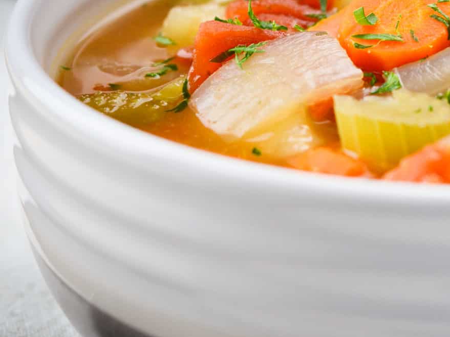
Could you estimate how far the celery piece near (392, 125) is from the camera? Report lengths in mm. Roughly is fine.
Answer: Maybe 276 mm.
